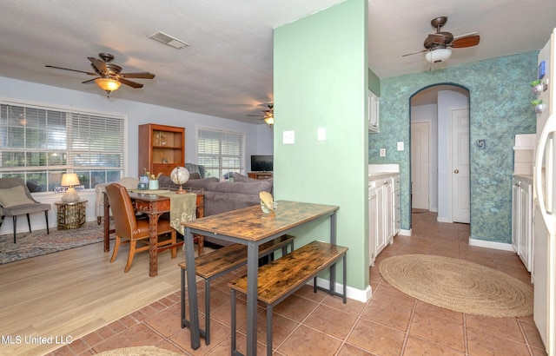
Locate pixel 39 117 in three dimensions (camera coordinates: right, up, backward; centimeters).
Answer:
(-419, 106, -452)

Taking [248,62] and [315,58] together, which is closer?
[315,58]

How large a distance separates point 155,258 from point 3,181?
3.39 m

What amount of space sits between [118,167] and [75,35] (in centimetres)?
340

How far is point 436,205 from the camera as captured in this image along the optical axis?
584cm

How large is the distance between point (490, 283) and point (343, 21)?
8.65ft

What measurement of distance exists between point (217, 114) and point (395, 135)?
192 inches

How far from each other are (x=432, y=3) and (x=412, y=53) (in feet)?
3.30

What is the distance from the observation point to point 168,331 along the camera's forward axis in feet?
5.62

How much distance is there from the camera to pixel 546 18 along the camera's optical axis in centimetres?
245

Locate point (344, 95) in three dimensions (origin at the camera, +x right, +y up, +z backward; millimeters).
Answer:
(546, 682, -2115)

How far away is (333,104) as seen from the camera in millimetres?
2176

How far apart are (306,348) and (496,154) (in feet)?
11.5

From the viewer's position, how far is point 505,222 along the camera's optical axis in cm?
333

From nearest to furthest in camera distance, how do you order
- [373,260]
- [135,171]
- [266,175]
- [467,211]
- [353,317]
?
1. [353,317]
2. [373,260]
3. [467,211]
4. [135,171]
5. [266,175]

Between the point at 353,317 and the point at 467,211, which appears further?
the point at 467,211

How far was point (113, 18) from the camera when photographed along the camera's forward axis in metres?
2.40

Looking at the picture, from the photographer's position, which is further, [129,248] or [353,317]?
[129,248]

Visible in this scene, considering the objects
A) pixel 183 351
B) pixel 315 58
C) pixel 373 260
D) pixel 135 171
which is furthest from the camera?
pixel 135 171

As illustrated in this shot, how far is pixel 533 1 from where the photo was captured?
7.17 ft

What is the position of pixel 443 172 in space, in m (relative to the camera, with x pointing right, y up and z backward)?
(3.23, 0.11, -5.02)

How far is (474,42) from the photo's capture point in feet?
8.20

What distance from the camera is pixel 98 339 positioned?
1.63 meters
